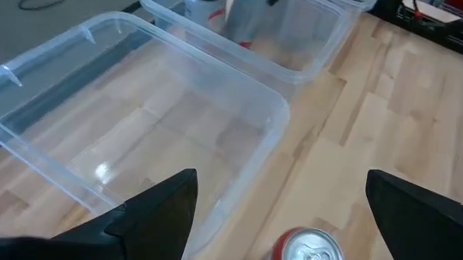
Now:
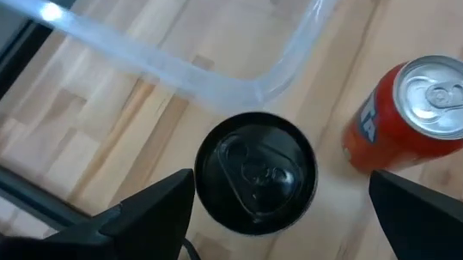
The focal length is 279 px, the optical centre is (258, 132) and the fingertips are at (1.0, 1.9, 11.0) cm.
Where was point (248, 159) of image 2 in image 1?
out of view
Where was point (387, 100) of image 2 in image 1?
[278, 258]
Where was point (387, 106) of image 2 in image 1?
out of view
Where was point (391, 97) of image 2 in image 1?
[280, 256]
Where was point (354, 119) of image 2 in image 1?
out of view
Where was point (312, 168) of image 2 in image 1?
out of view
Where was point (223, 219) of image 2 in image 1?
out of view
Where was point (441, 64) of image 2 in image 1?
[319, 235]
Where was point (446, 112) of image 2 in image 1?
out of view
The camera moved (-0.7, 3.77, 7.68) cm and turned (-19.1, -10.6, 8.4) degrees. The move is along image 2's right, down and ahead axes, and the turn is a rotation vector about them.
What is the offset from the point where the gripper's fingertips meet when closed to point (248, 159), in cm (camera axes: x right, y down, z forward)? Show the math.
Match in image 1: out of view, so can't triangulate
Estimated depth ≈ 12.3 cm
Right of the camera = (x - centre x) × depth / focal length = (248 - 258) × 12.3 / 279 = -0.4 cm
Down from the camera = (y - centre y) × depth / focal length = (159 - 132) × 12.3 / 279 = 1.2 cm
Offset = (right, down, depth) - fingertips = (-0.4, 1.2, 12.3) - (1.0, 1.9, 11.0) = (-1.4, -0.7, 1.3) cm
Between the fingers? maybe
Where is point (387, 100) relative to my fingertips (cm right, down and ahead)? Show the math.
Match in image 1: (278, 258)
Lens distortion: small
Corrected for the turn = (278, 258) rotated by (19.1, 10.6, -8.4) degrees = (338, 152)
Shift in y = 152 - 100 = 52 px
Pixels from centre = 152 - 132 = 20 px
Depth = (focal length × move down - pixels from centre × move ahead) / shift = (279 × 3.77 - 20 × 7.68) / 52 = (1051.83 - 153.6) / 52 = 898.23 / 52 = 17.3 cm
Right of the camera = (x - centre x) × depth / focal length = (387 - 258) × 17.3 / 279 = 8.0 cm
Down from the camera = (y - centre y) × depth / focal length = (100 - 132) × 17.3 / 279 = -2.0 cm
Offset = (right, down, depth) - fingertips = (8.0, -2.0, 17.3) - (1.0, 1.9, 11.0) = (7.0, -3.9, 6.3) cm
Between the fingers? no
